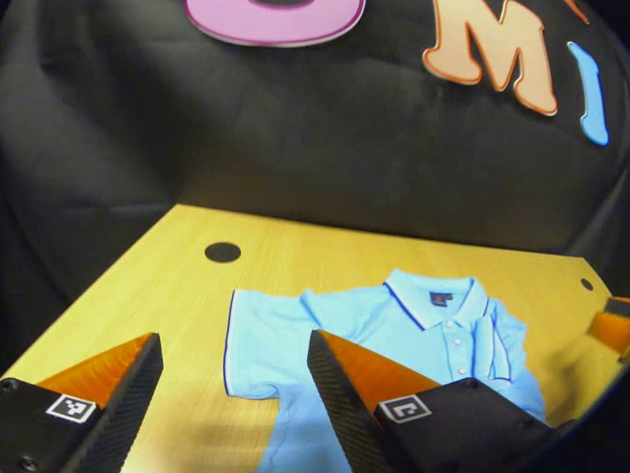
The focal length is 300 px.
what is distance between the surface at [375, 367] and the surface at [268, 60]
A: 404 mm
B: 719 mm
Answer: A
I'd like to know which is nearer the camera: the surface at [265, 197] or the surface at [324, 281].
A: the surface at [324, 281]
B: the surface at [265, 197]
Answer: A
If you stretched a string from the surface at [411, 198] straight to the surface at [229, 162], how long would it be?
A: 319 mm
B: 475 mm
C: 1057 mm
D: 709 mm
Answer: A
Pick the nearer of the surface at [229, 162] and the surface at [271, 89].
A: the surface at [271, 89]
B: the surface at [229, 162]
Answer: A
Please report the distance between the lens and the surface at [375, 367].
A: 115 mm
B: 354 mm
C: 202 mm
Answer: A
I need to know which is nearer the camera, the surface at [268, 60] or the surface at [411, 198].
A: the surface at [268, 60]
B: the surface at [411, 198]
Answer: A
